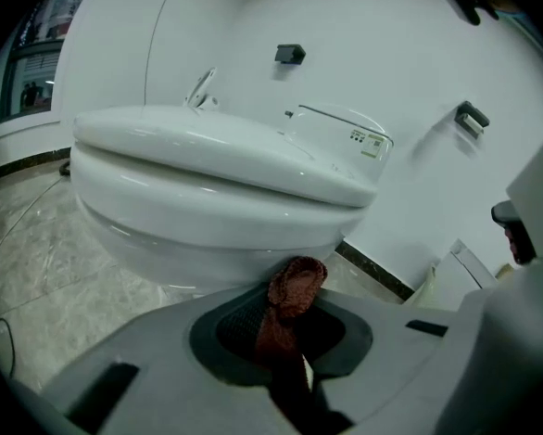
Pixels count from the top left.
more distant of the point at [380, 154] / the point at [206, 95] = the point at [206, 95]
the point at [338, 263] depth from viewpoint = 74.0 centimeters
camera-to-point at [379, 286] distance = 68.0 centimeters
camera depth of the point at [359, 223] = 72.5 centimeters
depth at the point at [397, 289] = 64.7 centimeters
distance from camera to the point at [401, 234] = 59.8 centimeters
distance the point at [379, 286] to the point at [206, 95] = 166.1 centimeters
